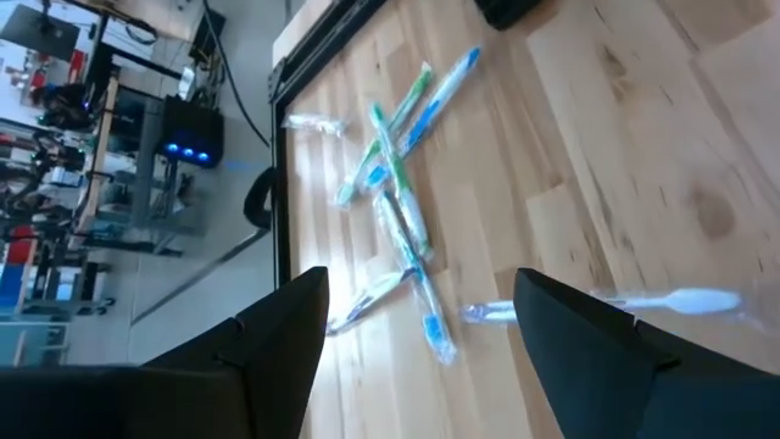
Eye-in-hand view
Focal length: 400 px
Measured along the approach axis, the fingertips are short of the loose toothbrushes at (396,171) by 318 millimetres.
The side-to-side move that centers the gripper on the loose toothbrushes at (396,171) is 7 millimetres left.
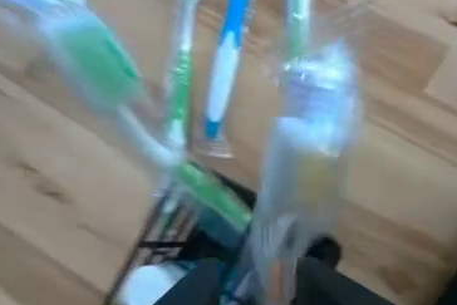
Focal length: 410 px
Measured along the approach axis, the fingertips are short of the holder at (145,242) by 144 millimetres.
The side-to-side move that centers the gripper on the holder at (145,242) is 64 millimetres left.
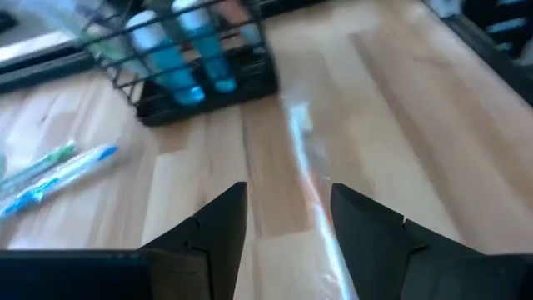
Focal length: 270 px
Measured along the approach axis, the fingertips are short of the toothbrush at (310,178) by 94 millimetres.
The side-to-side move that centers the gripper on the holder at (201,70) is 75 millimetres left.
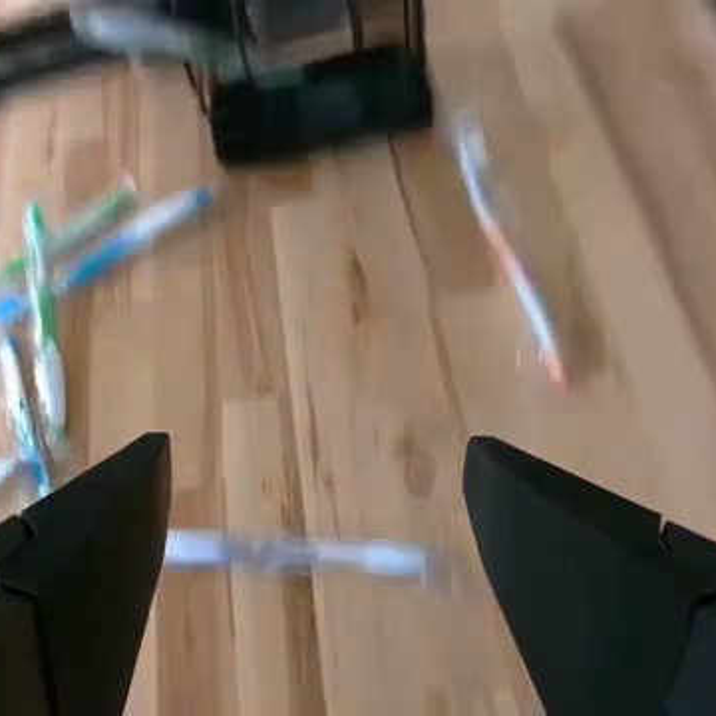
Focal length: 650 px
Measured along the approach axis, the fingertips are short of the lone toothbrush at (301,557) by 192 millimetres.
